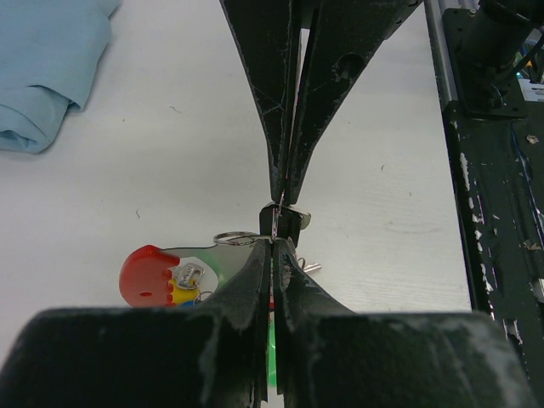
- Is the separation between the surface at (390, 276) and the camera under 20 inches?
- Yes
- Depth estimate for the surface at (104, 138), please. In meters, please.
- About 0.359 meters
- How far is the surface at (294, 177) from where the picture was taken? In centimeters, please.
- About 14.0 centimeters
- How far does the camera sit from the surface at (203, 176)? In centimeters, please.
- About 33.6 centimeters
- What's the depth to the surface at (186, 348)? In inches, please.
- About 1.3 inches
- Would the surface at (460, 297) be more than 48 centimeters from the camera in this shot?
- No
